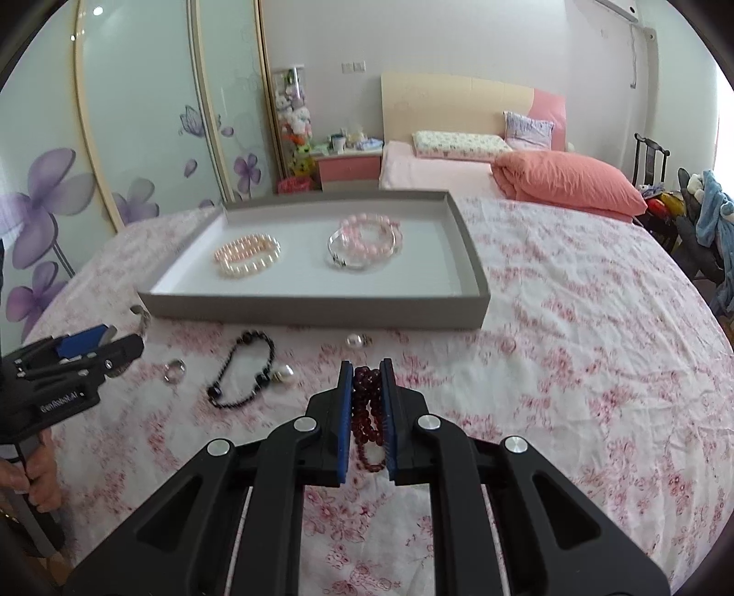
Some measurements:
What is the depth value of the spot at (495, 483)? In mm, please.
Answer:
Close to 58 mm.
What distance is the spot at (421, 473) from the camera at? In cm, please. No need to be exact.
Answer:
6 cm from the camera.
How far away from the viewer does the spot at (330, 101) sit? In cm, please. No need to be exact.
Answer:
Close to 179 cm.
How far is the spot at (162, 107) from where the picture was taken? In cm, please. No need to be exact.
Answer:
82 cm from the camera.
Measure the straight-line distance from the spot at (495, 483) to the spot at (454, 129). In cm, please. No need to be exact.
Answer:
It's about 224 cm.
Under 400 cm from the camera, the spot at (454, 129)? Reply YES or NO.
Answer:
YES
